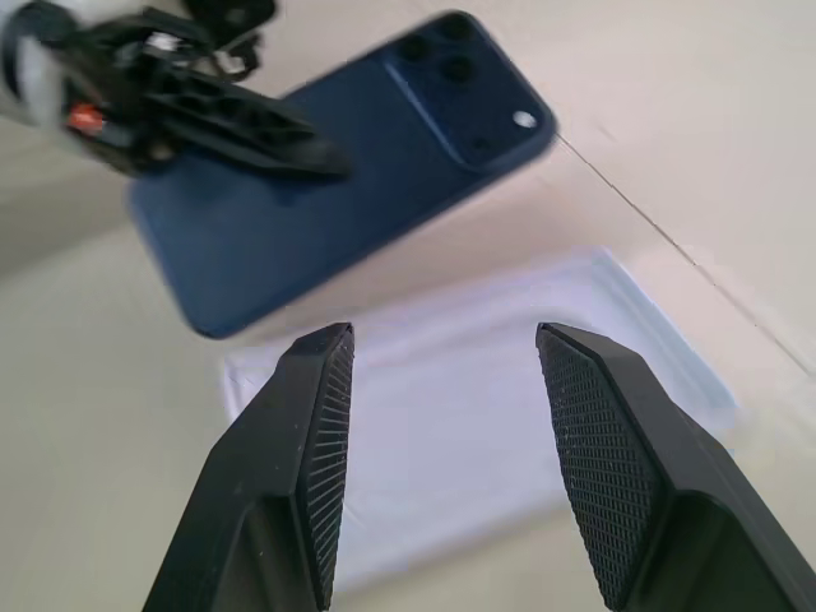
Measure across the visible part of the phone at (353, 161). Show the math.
Real size ≈ 14.9 cm
Opposite edges: (162, 269), (517, 70)
Apparent size = √((517 - 162)² + (269 - 70)²) = 407 px
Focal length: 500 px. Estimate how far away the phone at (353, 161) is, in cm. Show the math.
Depth = focal length · real size / apparent size = 500 · 14.9 / 407 = 18.3 cm
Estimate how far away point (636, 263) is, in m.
0.248
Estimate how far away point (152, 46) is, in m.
0.177
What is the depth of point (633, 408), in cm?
6.6
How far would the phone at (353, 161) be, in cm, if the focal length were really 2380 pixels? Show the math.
Depth = focal length · real size / apparent size = 2380 · 14.9 / 407 = 87.1 cm
